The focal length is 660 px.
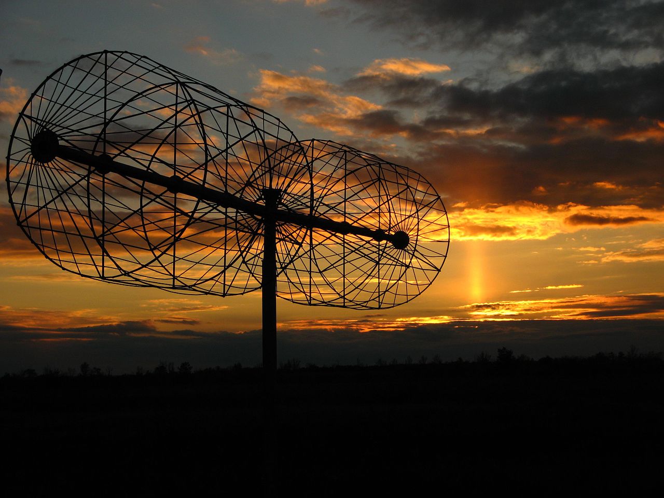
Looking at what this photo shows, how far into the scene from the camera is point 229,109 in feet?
20.4

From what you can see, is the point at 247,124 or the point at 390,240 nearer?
the point at 247,124

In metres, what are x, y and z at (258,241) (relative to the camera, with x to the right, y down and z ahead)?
(-0.80, -0.08, 7.13)

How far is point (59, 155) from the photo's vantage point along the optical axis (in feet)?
16.7

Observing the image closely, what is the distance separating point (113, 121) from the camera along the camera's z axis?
5090 millimetres

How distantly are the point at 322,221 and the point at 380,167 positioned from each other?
1580 mm

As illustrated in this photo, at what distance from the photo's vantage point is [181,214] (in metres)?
5.47

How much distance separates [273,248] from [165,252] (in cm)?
160

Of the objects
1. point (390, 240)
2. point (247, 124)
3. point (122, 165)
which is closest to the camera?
point (122, 165)

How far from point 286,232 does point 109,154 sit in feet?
8.22

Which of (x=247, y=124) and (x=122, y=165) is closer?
(x=122, y=165)

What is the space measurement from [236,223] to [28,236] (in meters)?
1.84

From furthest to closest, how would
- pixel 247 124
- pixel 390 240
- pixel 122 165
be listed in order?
pixel 390 240 > pixel 247 124 > pixel 122 165

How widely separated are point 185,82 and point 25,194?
1636mm

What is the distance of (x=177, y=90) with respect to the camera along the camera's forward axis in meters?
5.61

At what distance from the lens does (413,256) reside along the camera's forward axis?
859cm

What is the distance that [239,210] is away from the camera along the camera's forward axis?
20.8 ft

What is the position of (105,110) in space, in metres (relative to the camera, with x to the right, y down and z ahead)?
(-1.80, -1.10, 5.20)

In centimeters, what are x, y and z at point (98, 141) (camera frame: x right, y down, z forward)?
(-180, -83, 504)

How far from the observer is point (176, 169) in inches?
223

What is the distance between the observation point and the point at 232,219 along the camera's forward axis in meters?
6.21

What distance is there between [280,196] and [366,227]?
137 centimetres
